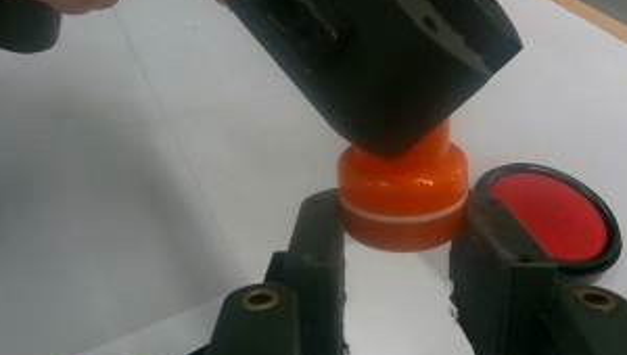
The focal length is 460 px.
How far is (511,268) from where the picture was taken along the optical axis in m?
0.067

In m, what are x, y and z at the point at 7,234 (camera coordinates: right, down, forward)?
(-0.118, 0.023, 0.187)

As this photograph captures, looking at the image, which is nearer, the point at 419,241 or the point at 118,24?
the point at 419,241

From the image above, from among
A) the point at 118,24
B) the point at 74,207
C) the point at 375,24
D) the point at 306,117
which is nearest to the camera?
the point at 375,24

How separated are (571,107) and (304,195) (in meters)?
0.200

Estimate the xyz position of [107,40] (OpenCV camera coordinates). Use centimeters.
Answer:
(-12.7, -8.5, 30.0)

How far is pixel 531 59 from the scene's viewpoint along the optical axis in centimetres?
33.5

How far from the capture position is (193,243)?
18.9cm

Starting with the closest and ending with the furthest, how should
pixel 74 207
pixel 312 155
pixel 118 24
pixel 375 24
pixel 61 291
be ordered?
pixel 375 24, pixel 61 291, pixel 74 207, pixel 312 155, pixel 118 24

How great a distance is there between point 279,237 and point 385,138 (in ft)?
0.440

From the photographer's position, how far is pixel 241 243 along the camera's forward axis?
191 millimetres

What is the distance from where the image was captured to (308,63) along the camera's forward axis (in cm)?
7.2

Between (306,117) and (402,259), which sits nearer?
(402,259)

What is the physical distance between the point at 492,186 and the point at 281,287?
6.54 inches

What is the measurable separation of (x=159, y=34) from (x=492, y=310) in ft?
0.964

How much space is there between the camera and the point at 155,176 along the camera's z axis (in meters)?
0.216

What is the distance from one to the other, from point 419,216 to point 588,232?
15.7 cm

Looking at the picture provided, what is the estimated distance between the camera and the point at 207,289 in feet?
0.570

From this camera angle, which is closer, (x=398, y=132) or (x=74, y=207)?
(x=398, y=132)

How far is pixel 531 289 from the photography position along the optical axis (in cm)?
6.7

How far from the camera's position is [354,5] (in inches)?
2.65

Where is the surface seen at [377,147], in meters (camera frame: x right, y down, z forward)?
(0.010, -0.004, 0.067)
